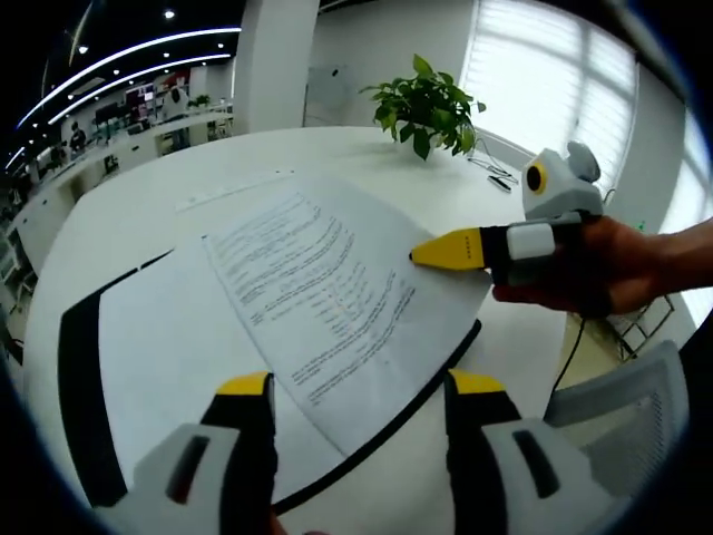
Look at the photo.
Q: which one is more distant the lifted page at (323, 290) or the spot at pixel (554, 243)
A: The farther one is the lifted page at (323, 290).
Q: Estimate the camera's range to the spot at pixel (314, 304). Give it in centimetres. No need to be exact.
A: It's about 22 cm away.
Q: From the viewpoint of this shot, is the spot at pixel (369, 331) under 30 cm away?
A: Yes
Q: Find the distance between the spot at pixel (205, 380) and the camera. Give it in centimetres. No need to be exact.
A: Somewhere near 14 cm.
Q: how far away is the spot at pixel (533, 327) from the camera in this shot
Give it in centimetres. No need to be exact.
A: Around 24 cm.
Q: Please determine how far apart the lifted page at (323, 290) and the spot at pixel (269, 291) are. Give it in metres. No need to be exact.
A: Roughly 0.05 m.
